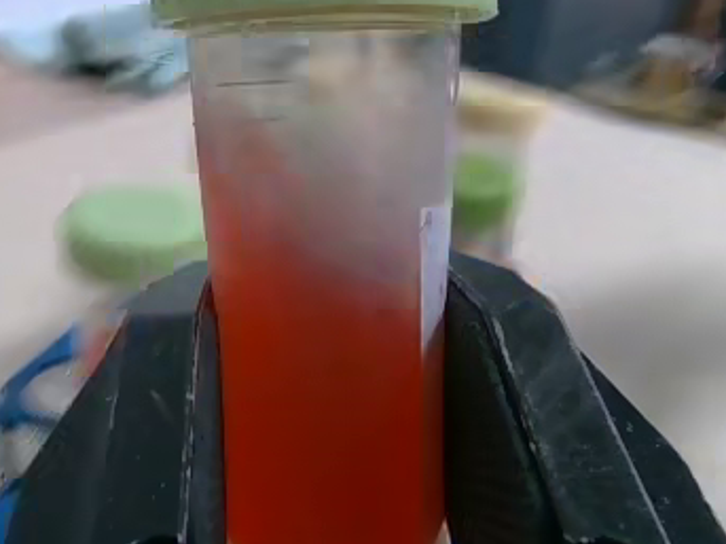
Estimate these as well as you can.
The 3D distance between the spot at 549,377 and the spot at 360,81 comes to 3.0 cm.
The 3D distance between the spot at 386,449 and the spot at 157,202 comes to 12.6 cm.
The 3D distance between the spot at 320,94 and the spot at 633,473 comes to 4.0 cm.
In camera coordinates, the spot at 633,473 has a depth of 6.7 cm.
Between the spot at 682,470 and the spot at 157,202, the one that comes first in depth is the spot at 682,470.
The spot at 386,449 sits 8.3 cm from the camera.
